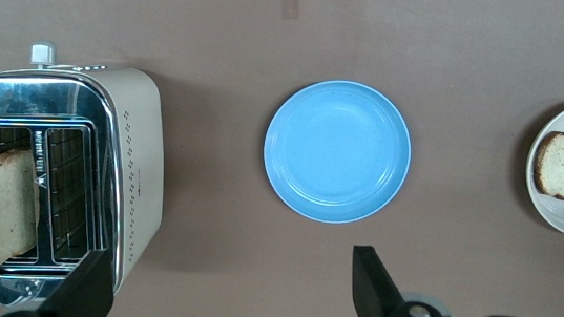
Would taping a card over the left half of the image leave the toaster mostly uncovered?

no

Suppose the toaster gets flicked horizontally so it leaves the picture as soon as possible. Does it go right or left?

left

